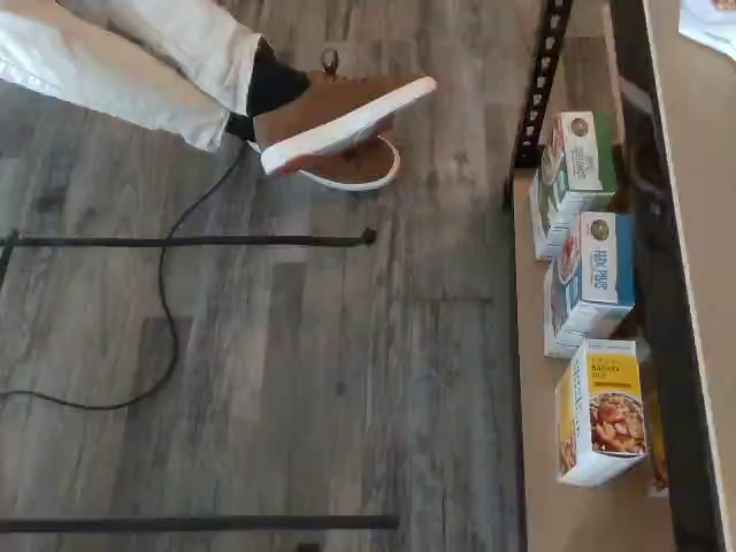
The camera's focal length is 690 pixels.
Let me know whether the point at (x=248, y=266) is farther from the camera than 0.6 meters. Yep.
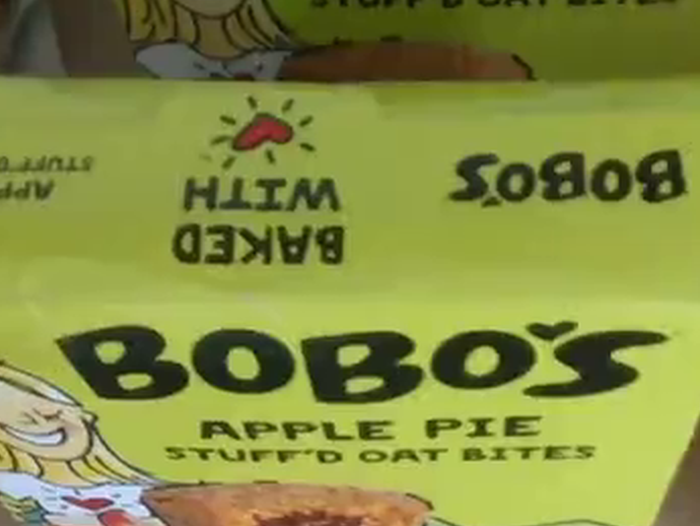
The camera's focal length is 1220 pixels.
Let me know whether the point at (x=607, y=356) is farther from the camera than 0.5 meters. Nope.
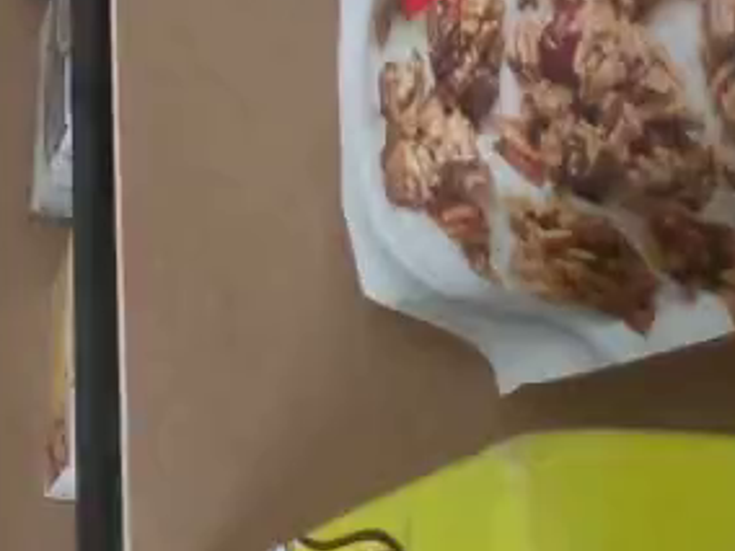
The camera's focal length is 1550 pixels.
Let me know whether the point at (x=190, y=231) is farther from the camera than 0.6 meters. Nope.
